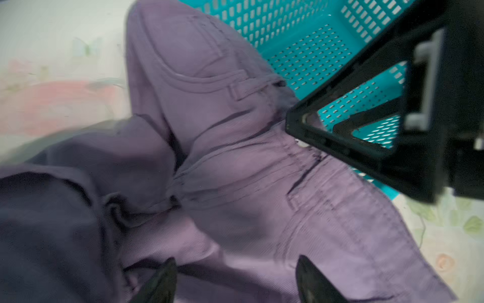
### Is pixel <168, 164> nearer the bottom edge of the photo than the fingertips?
no

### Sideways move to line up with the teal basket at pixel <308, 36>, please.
0.128 m right

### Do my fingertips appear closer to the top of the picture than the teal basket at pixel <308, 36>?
no

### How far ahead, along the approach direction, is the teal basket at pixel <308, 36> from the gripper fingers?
0.290 m

